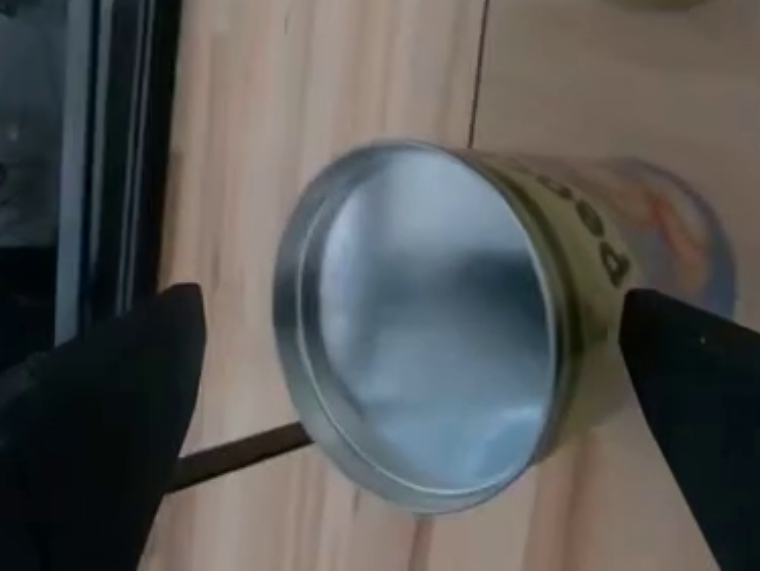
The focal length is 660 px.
Please check if the labelled can at column 466, row 257's width goes beyond 2 inches. Return JSON. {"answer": true}
